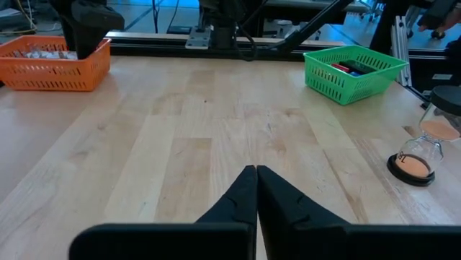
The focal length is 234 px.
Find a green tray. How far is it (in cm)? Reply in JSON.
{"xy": [339, 91], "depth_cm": 37.3}
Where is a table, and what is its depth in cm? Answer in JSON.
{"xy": [256, 148], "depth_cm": 28.9}
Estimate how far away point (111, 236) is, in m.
0.035
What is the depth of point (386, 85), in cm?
41.0
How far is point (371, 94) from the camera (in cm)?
40.5
